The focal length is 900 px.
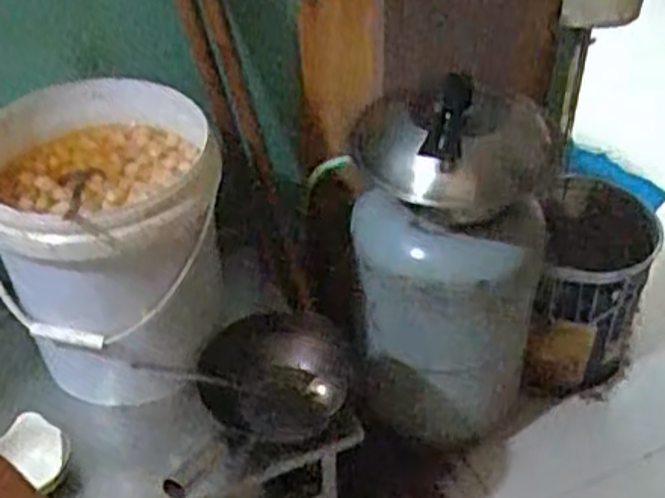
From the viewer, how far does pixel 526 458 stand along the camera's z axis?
1.766 m

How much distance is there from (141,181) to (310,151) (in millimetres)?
337

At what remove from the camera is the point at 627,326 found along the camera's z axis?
5.510 ft

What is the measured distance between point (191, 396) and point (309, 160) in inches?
16.94

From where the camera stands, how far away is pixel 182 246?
3.612 ft

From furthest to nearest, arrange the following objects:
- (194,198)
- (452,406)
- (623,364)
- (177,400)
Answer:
(623,364) → (452,406) → (177,400) → (194,198)

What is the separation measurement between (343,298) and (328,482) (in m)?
0.303

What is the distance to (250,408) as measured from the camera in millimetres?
1204

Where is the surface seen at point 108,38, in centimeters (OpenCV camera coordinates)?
(-31.9, -29.9, 128.1)

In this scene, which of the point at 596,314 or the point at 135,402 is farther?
the point at 596,314

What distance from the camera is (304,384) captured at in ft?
4.084

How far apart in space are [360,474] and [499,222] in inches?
21.32

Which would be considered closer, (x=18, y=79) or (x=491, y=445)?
(x=18, y=79)

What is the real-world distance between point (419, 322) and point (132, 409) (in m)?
0.491

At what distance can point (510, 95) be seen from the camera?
132.3 cm

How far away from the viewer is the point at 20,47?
128.0 cm

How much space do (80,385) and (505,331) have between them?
2.264 feet

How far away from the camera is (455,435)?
61.61 inches

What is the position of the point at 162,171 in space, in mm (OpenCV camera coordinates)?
(-223, -102, 1180)

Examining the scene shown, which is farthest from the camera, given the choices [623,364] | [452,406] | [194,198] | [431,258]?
[623,364]

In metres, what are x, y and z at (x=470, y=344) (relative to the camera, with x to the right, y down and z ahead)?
(0.229, 0.159, 1.482)

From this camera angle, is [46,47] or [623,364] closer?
[46,47]

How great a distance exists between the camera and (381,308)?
57.93 inches
